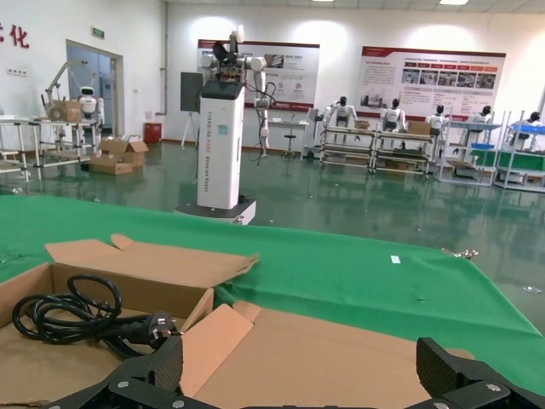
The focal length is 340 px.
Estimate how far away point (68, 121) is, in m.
4.41
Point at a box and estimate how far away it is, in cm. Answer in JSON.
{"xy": [417, 128], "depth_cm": 559.0}
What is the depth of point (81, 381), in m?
0.34
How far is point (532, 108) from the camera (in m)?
5.64
